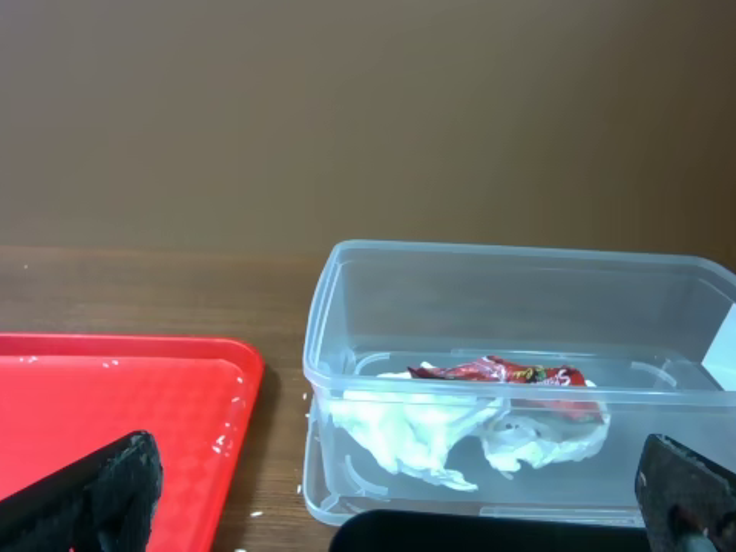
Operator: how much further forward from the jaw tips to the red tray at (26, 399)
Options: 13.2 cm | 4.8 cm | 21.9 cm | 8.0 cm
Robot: 21.9 cm
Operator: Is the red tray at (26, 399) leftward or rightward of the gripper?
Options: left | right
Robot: left
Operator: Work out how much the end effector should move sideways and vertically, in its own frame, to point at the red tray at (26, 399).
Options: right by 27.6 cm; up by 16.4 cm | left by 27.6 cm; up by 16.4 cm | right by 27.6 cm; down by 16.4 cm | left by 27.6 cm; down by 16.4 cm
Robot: left by 27.6 cm; down by 16.4 cm
